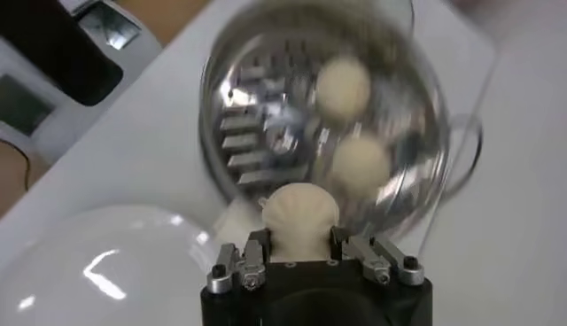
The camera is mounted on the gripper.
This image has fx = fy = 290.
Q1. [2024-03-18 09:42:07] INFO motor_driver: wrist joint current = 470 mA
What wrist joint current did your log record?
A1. The log recorded a wrist joint current of 470 mA.

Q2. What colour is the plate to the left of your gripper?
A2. White

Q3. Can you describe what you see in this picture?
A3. My gripper is holding a pale, rounded bun-like item near a shiny metal pan with slots in its base and two similar items inside, with a white plate beside it on a white table.

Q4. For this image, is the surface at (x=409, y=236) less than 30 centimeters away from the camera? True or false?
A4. False

